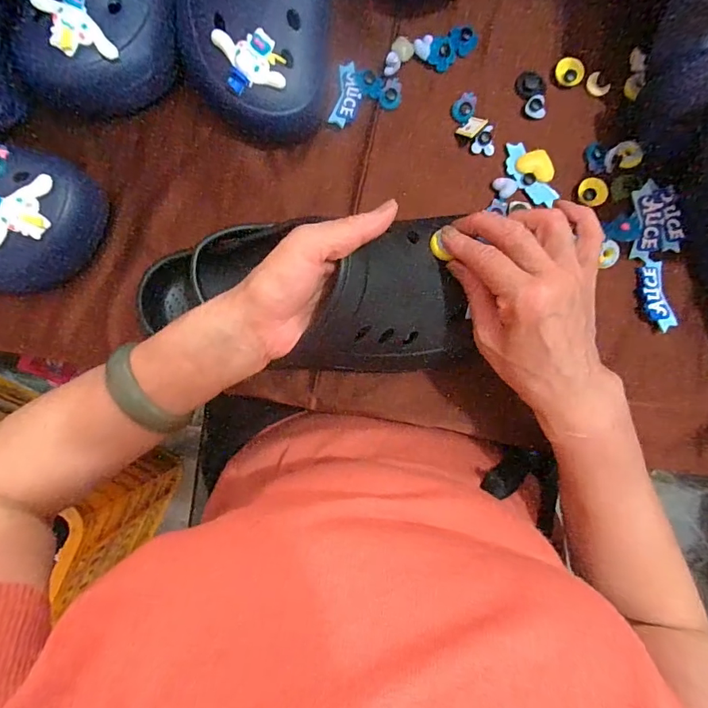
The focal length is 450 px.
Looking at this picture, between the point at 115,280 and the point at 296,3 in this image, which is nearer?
the point at 296,3

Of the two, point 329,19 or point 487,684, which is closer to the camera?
point 487,684

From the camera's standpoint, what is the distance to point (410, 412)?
37.0 cm

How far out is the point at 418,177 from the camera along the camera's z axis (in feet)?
1.264

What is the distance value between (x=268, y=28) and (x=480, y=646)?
0.397 m

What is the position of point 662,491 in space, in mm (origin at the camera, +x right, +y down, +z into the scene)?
(707, 314, 1026)

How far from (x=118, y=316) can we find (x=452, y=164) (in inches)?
12.20

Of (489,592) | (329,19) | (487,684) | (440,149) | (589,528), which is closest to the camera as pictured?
(487,684)

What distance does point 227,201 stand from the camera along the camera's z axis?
0.382 metres

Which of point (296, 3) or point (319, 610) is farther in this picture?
point (296, 3)

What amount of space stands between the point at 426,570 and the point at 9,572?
0.227m

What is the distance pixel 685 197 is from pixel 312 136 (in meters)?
0.317

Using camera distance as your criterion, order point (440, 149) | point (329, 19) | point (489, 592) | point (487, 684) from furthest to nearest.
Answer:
point (440, 149) > point (329, 19) > point (489, 592) > point (487, 684)

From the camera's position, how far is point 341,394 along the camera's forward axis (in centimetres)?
37.0

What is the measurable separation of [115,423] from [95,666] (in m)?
0.132

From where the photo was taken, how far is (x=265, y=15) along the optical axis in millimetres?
319

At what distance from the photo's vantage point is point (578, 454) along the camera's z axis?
0.928 ft

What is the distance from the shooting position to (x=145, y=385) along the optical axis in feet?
0.904

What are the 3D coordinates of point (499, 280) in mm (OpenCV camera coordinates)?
(86, -43, 265)

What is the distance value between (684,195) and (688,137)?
4.5 cm

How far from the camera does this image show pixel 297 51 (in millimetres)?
330

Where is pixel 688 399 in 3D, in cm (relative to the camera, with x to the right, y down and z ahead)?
(27.8, 3.8, 37.3)

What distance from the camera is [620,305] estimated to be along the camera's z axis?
0.388 meters
